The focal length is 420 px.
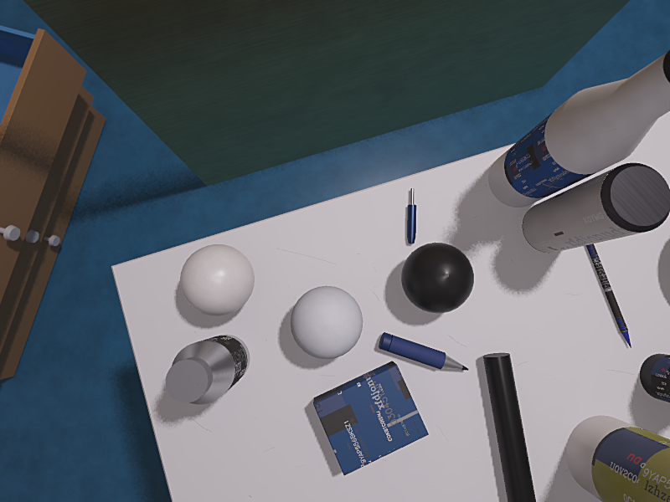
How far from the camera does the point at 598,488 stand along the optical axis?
0.368m

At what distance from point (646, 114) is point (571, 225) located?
0.377 feet

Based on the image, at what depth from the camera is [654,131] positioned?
0.459m

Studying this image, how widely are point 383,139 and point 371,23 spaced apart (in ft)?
1.680

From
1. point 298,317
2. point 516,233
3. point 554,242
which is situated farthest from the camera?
point 516,233

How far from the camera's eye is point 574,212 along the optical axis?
348 millimetres

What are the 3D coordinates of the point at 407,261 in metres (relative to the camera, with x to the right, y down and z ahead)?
(0.067, 0.010, 0.394)

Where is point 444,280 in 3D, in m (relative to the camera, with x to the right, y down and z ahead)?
(0.095, 0.026, 0.366)

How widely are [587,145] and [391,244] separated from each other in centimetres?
19.5

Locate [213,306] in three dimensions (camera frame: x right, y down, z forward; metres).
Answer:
(-0.105, 0.049, 0.369)

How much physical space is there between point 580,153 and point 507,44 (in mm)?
698

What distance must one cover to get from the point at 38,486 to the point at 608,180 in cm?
132.9

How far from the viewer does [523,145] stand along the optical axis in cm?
37.1

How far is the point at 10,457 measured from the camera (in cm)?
104.0

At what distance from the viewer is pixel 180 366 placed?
0.989ft

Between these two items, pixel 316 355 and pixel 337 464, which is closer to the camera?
pixel 316 355

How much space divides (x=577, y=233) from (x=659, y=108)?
5.00 inches

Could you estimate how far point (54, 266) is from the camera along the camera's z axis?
110.0 centimetres

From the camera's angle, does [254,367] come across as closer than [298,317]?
No

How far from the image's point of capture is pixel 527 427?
41.7cm

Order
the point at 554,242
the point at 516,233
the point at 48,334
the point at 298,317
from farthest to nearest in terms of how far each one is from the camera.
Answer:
the point at 48,334, the point at 516,233, the point at 554,242, the point at 298,317

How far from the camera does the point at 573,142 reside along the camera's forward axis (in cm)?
30.5

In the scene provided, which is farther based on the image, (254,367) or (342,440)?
(254,367)
